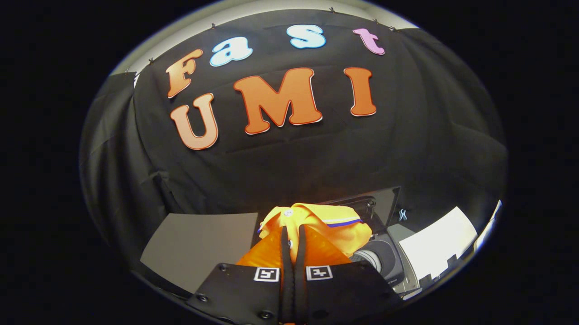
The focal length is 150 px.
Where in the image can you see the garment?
(312, 225)

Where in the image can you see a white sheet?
[436,246]

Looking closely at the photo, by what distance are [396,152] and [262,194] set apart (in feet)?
2.873

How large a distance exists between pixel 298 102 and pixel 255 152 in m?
0.333

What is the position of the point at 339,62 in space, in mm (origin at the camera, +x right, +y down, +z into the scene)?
(219, -572, 499)

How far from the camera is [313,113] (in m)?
0.615

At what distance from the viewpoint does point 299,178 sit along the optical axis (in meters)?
0.760

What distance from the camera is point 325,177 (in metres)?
0.774

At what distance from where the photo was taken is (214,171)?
69.7cm

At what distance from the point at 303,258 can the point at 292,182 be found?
2.248 feet

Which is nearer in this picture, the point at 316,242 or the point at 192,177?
the point at 316,242

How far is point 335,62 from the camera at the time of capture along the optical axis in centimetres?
50.0

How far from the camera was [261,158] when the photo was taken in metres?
0.691

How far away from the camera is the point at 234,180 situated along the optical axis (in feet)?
2.408

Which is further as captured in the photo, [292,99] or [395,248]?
[292,99]

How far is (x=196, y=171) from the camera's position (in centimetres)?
68.7

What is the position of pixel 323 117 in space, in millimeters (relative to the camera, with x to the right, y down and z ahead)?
(136, -251, 630)

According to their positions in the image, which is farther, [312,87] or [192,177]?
[192,177]

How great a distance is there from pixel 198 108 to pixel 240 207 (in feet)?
2.263
